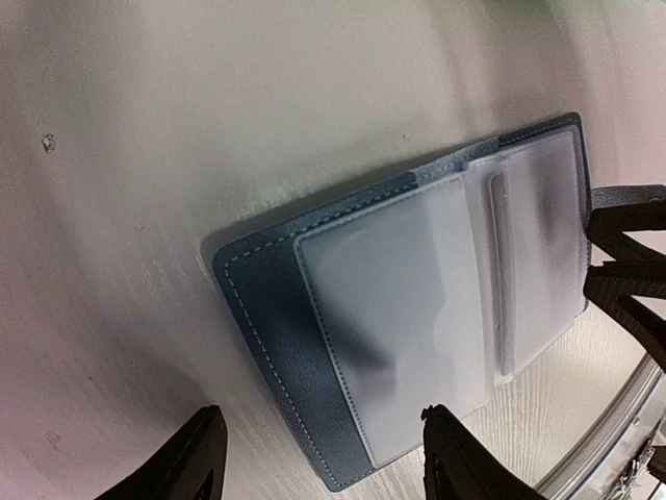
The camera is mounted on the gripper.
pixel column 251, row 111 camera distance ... 81mm
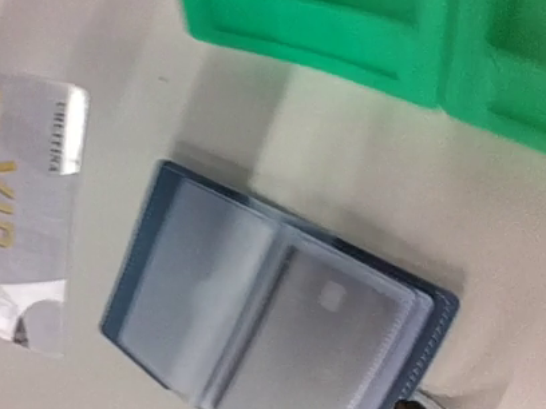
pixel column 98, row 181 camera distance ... 261mm
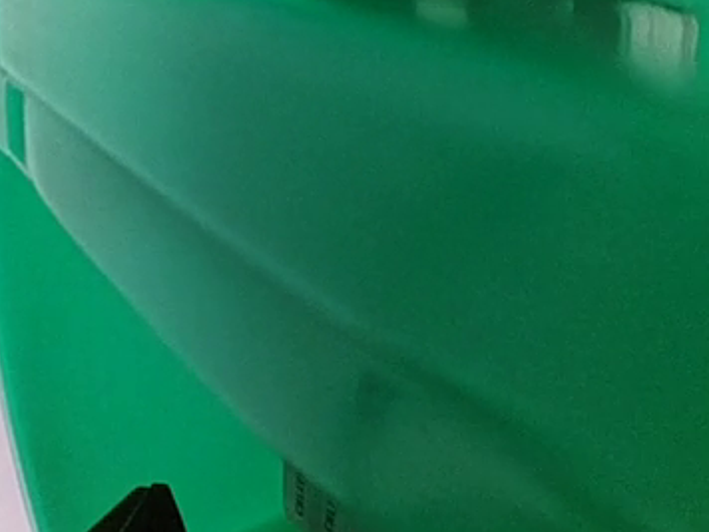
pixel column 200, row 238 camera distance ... 45mm
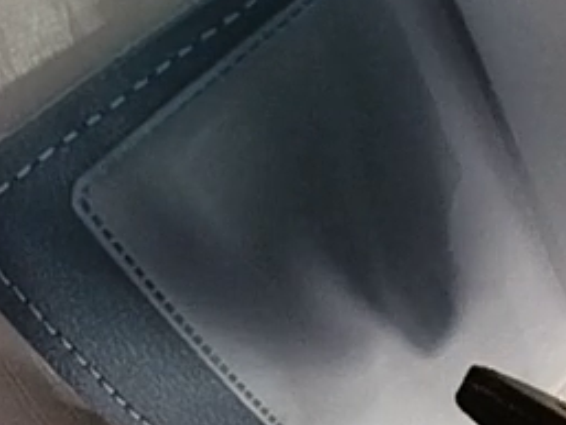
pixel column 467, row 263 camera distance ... 109mm
